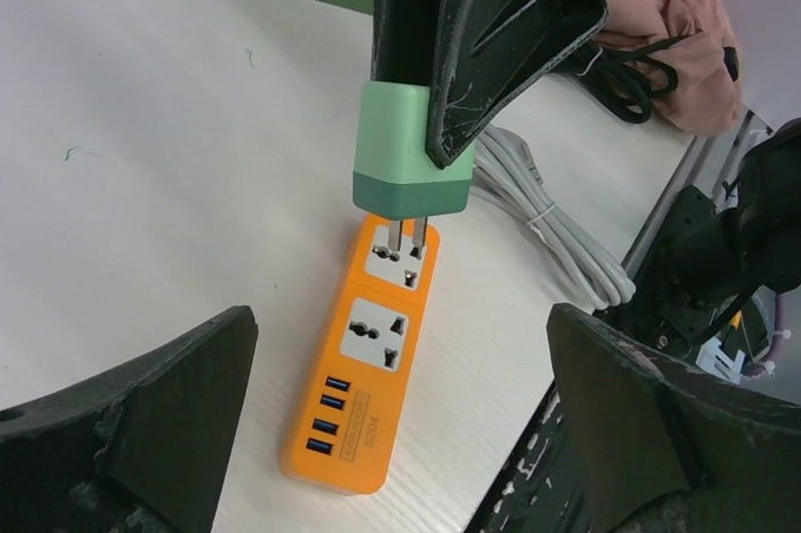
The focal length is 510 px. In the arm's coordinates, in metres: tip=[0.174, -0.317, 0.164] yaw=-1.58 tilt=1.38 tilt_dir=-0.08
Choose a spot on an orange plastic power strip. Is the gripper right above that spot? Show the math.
Orange plastic power strip: at (342, 433)
Going straight down, the gripper lands at: (313, 399)
Gap right in the picture ≈ 0.015 m
Gap up in the picture ≈ -0.015 m
Picture right, in the arm's axes = (cos(yaw), sin(yaw)) = (cos(-1.58), sin(-1.58)) = (-0.009, -1.000)
Picture up, in the arm's axes = (-sin(yaw), cos(yaw)) = (1.000, -0.009)
Move = gap right · picture right + gap up · picture up = 0.015 · (-0.009, -1.000) + (-0.015) · (1.000, -0.009) = (-0.015, -0.015) m
Target = tip + move = (0.174, -0.317) + (-0.015, -0.015) = (0.159, -0.332) m
Length of the move = √((-0.015)² + (-0.015)²) = 0.021 m
Lined up (within 0.02 m)? 0.021 ≥ 0.02, so no
